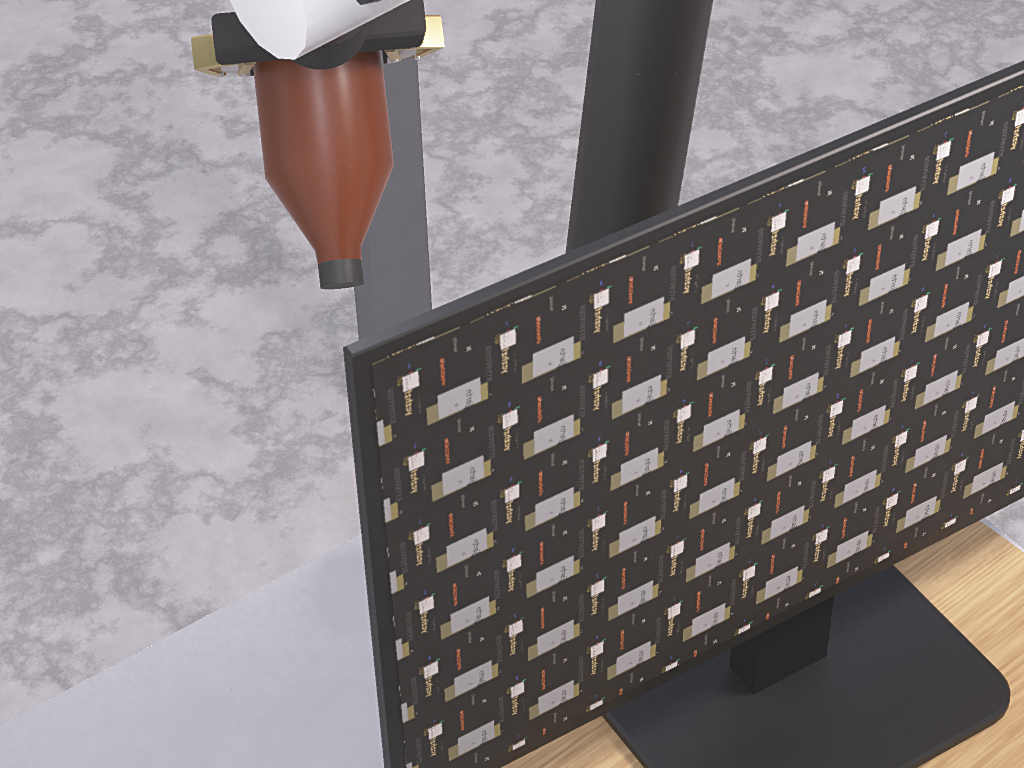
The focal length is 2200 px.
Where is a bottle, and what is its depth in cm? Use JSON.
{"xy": [327, 154], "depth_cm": 145.1}
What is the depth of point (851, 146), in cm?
103.9
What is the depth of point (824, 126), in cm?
319.5
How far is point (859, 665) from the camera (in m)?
1.337
